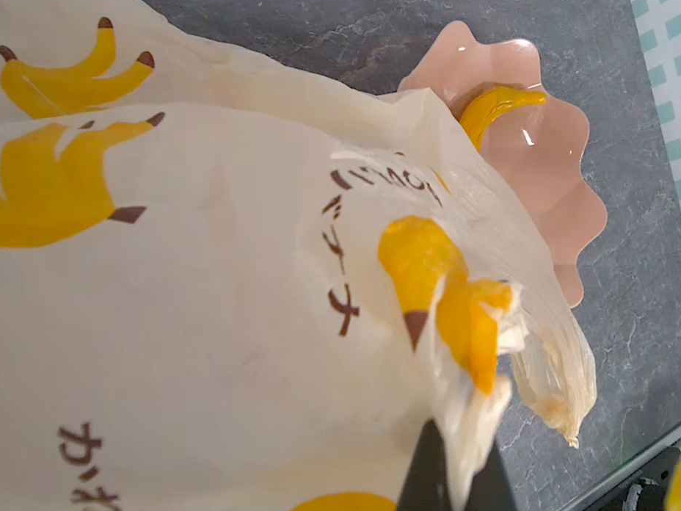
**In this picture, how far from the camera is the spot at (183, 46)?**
27.6 cm

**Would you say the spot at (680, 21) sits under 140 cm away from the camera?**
yep

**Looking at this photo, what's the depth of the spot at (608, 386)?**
51.3 cm

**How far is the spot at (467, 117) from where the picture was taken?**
43.3 cm

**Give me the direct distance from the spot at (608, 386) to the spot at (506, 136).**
27.8 cm

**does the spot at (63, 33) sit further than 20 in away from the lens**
nope

